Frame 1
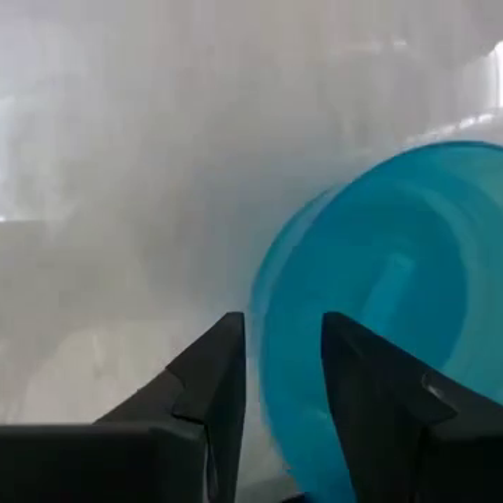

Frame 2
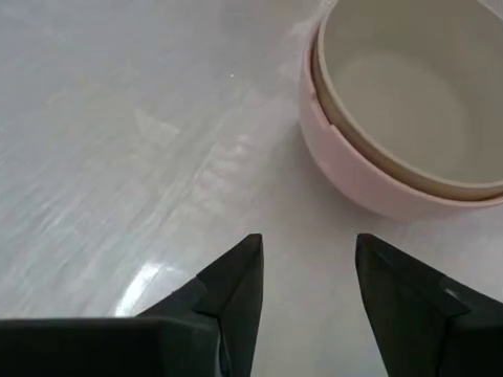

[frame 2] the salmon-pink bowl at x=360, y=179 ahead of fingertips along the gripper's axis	11.2cm
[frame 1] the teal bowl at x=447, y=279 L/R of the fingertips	right
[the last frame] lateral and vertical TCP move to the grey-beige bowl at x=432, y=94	right by 12.1cm, up by 3.5cm
